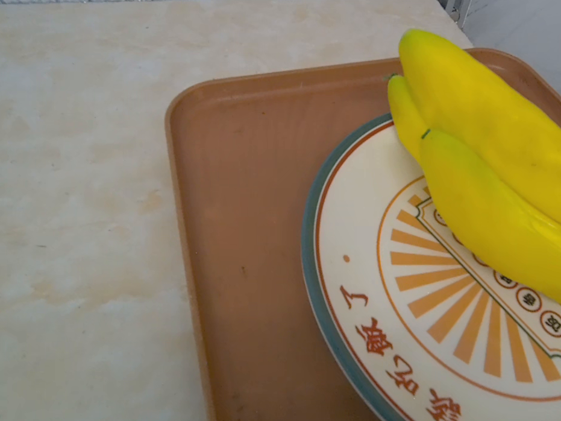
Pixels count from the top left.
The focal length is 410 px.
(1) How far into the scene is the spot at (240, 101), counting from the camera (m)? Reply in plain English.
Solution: Approximately 0.267 m.
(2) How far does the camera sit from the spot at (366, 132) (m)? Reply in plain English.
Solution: The spot at (366, 132) sits about 0.215 m away.
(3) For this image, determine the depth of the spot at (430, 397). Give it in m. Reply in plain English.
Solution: Maybe 0.145 m.
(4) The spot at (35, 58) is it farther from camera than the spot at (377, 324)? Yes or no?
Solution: Yes
